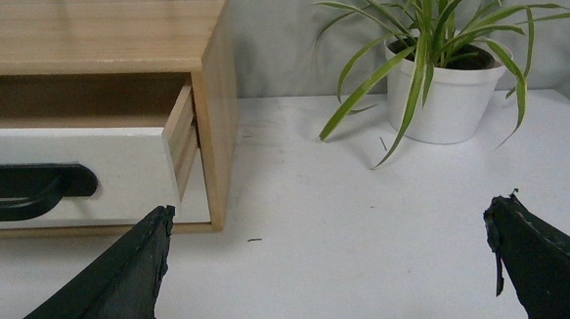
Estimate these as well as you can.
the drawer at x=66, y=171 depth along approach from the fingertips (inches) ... 5.3
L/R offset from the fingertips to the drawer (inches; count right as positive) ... -6.1
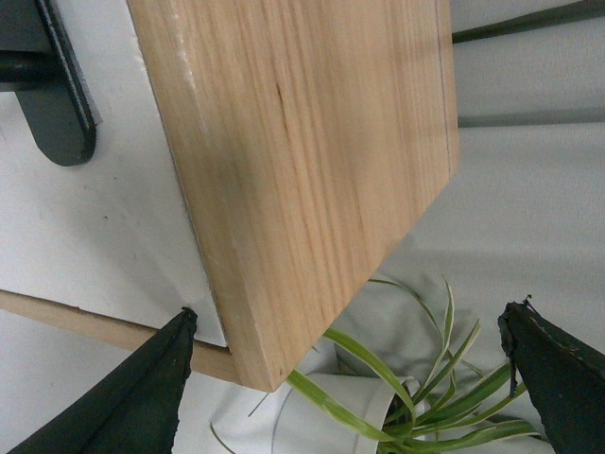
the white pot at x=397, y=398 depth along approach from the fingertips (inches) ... 7.2
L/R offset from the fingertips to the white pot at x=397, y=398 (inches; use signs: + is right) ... +3.7
